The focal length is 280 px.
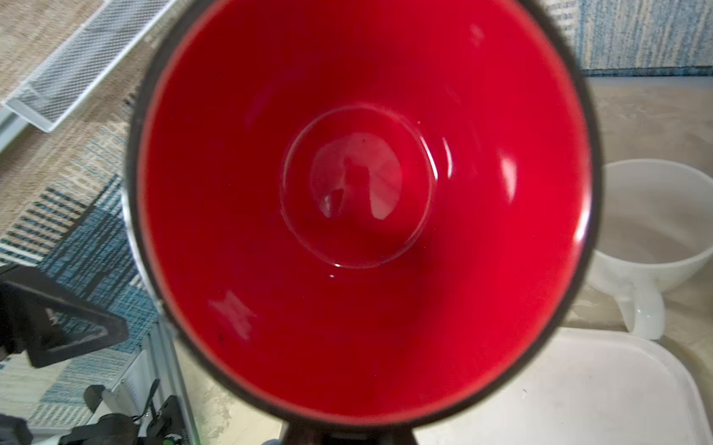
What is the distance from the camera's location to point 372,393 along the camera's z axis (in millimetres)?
66

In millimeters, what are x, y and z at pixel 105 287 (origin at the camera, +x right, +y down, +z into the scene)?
(-525, 127, 574)

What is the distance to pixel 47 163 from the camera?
0.46 m

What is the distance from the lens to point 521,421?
25.8cm

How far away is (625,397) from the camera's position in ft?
0.77

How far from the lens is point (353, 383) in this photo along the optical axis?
0.07 meters

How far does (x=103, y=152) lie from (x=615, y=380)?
0.77 meters

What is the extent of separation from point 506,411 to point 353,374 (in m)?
0.27

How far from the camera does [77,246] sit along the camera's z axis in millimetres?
524

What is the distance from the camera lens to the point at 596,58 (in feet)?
1.28

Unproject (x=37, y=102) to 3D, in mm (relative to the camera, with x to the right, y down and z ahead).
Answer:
(-489, -173, 413)

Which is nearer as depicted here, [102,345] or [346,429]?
[346,429]

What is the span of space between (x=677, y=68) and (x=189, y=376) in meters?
0.83

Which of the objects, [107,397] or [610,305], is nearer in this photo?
[610,305]

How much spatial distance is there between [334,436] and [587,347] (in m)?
0.29

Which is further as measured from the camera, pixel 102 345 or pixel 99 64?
pixel 99 64

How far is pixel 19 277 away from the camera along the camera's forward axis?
170 millimetres
